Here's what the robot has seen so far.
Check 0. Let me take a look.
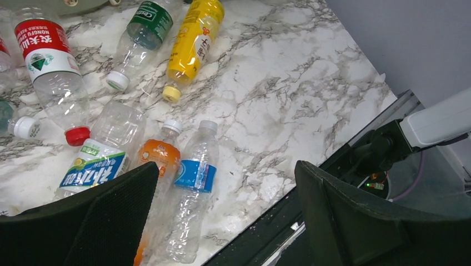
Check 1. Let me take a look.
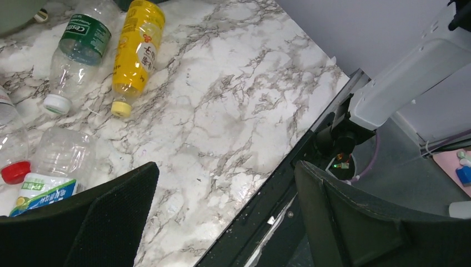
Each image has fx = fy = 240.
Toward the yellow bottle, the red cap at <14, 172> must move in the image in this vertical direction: up.
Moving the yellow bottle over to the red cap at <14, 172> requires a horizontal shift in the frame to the left.
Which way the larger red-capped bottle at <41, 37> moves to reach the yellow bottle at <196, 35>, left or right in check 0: right.
